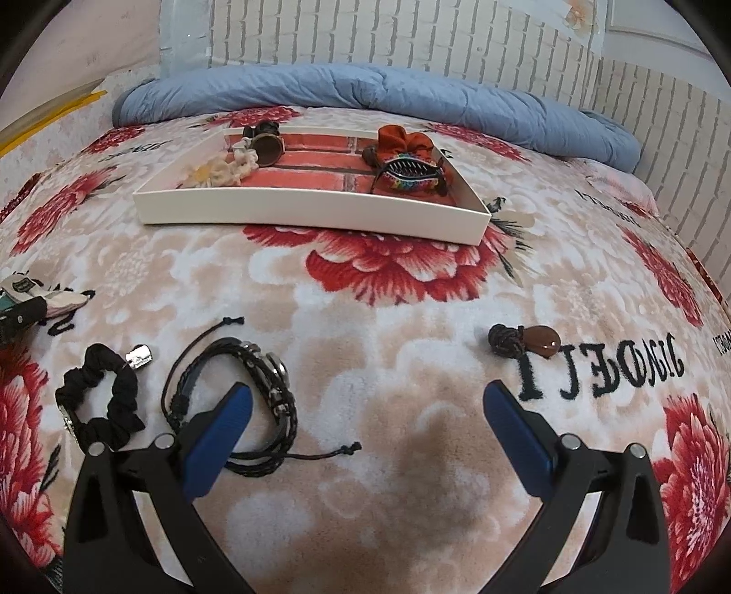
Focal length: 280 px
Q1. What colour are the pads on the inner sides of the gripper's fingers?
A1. Blue

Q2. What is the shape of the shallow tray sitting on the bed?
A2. Rectangular

Q3. In this image, which is closer: the spot near (139, 354) or the white tray near (311, 212)? Answer in JSON.
A3. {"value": "spot near (139, 354)"}

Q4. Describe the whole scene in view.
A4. A gripper with two fingers reaches over a bed covered in a floral blanket, where a braided dark bracelet, a black scrunchie and other small accessories lie. Further back is a shallow white-sided box with a brick-patterned base holding a few more accessories. A rolled blue quilt lies along the far side of the bed.

Q5. Please report the distance between the lens and the floral fleece blanket near (388, 283). In cm, please. Answer in JSON.
A5. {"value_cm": 19.5}

Q6. If I'm looking through this camera, how far away is the rolled blue quilt near (366, 91)? In cm, please. Answer in JSON.
A6. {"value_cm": 63.2}

